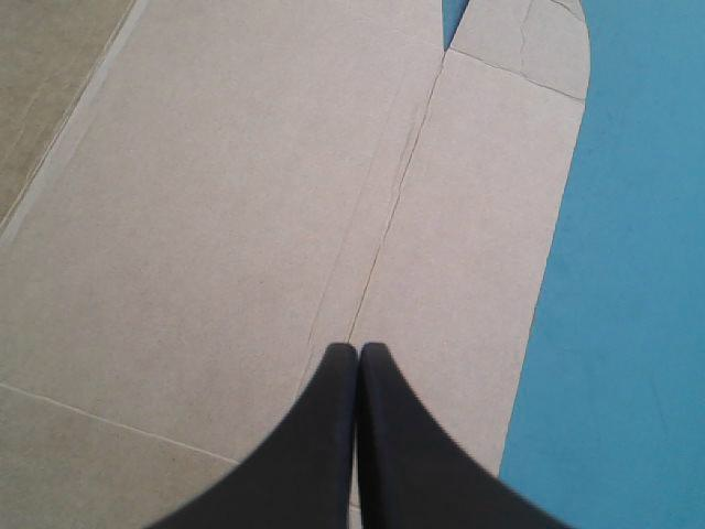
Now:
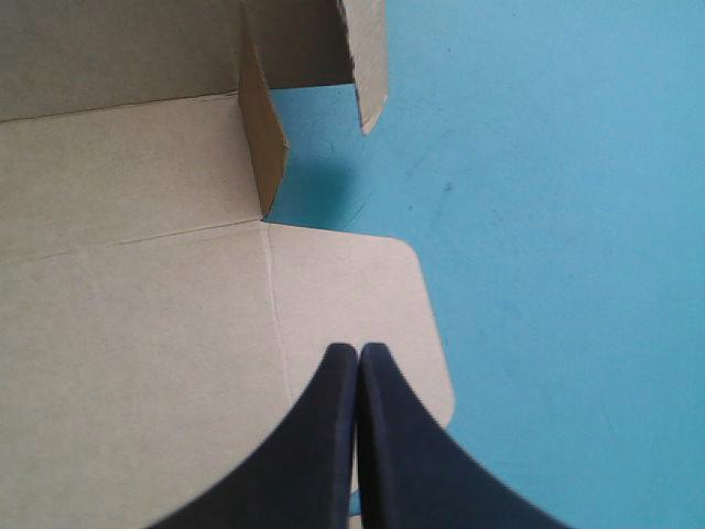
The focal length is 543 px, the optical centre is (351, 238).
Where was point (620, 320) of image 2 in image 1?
[681, 282]
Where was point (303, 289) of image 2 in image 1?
[315, 234]
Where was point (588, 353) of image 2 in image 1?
[641, 320]
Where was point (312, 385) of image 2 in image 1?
on the gripper
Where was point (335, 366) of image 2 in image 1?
on the gripper
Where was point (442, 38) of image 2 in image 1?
out of view
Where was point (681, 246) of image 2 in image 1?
out of view
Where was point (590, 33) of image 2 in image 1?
out of view
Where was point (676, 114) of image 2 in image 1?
out of view
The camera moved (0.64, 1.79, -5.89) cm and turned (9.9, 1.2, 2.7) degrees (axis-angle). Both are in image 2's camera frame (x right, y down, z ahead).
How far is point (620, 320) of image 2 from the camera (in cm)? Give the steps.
Same point in image 1: (681, 282)
Lens distortion: small
Corrected for the turn = (681, 282) rotated by (-9.9, -1.2, -2.7) degrees = (678, 362)
Shift in x = 678 − 620 = 58 px
Pixels from centre = 678 − 351 = 327 px
Depth = (focal length × move right − pixels from centre × move ahead) / shift = (543 × 0.64 − 327 × (-5.89)) / 58 = (347.52 − (-1926.03)) / 58 = 2273.55 / 58 = 39.2 cm
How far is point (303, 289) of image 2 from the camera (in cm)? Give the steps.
Same point in image 1: (315, 234)
Lens distortion: small
Corrected for the turn = (315, 234) rotated by (-9.9, -1.2, -2.7) degrees = (305, 331)
Shift in y = 331 − 289 = 42 px
Pixels from centre = 331 − 238 = 93 px
Depth = (focal length × move down − pixels from centre × move ahead) / shift = (543 × 1.79 − 93 × (-5.89)) / 42 = (971.97 − (-547.77)) / 42 = 1519.74 / 42 = 36.2 cm
